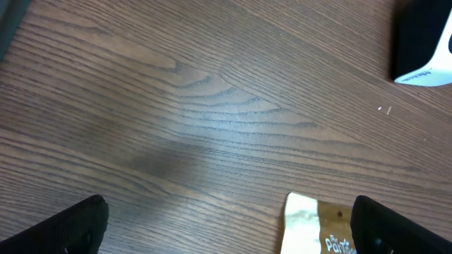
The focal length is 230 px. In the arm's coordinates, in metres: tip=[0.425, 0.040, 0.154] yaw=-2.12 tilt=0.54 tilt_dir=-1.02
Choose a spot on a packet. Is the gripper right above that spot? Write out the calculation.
Packet: at (318, 231)
Spot straight below the gripper: (187, 160)
Gap right in the picture: about 0.154 m
Gap up in the picture: about -0.087 m
Picture right, in the arm's axes = (cos(yaw), sin(yaw)) = (cos(-2.12), sin(-2.12)) = (-0.522, -0.853)
Picture up, in the arm's axes = (-sin(yaw), cos(yaw)) = (0.853, -0.522)
Move = gap right * picture right + gap up * picture up = 0.154 * (-0.522, -0.853) + (-0.087) * (0.853, -0.522) = (-0.155, -0.086) m
New position = tip + move = (0.425, 0.040) + (-0.155, -0.086) = (0.270, -0.046) m
Distance to move = sqrt((-0.155)^2 + (-0.086)^2) = 0.177 m
Lined up (within 0.02 m)? 0.177 >= 0.02, so no
